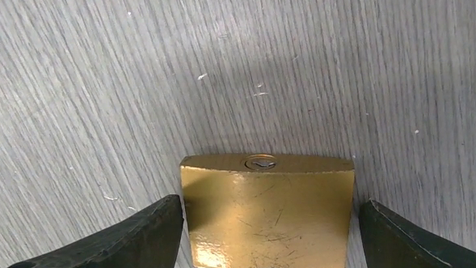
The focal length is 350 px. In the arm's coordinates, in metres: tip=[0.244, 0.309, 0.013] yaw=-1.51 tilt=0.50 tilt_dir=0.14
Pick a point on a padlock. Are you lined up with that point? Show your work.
Padlock: at (269, 202)
Where the gripper would land: (270, 205)
Error right in the picture: about 0.001 m
Error up in the picture: about 0.010 m
Picture right, in the arm's axes = (cos(yaw), sin(yaw)) = (cos(-1.51), sin(-1.51)) = (0.061, -0.998)
Picture up, in the arm's axes = (-sin(yaw), cos(yaw)) = (0.998, 0.061)
Move = error right * picture right + error up * picture up = 0.001 * (0.061, -0.998) + 0.010 * (0.998, 0.061) = (0.010, 0.000) m
Target = tip + move = (0.244, 0.309) + (0.010, 0.000) = (0.254, 0.309) m
Length of the move = sqrt(0.010^2 + 0.000^2) = 0.010 m
Lined up (within 0.02 m)? 0.010 < 0.02, so yes
